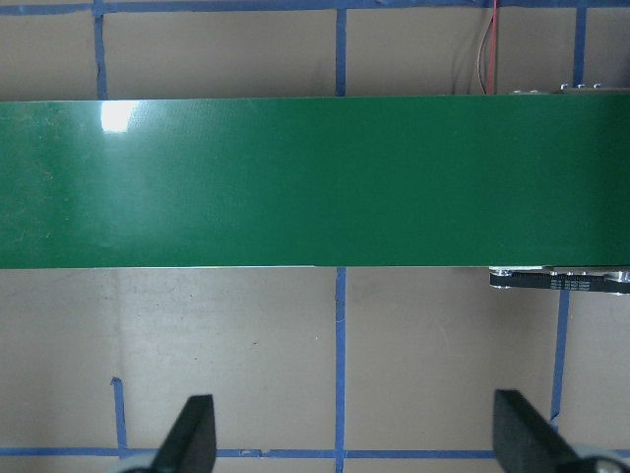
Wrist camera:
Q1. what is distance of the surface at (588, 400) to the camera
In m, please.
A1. It's roughly 0.500 m from the lens.

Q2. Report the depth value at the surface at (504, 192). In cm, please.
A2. Looks like 39.8 cm.

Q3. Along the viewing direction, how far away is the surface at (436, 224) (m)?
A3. Maybe 0.403 m.

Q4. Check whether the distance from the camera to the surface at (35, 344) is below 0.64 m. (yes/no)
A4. Yes.

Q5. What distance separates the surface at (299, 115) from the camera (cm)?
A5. The surface at (299, 115) sits about 39.0 cm away.

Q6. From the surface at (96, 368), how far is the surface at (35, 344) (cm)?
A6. Just about 7.1 cm.

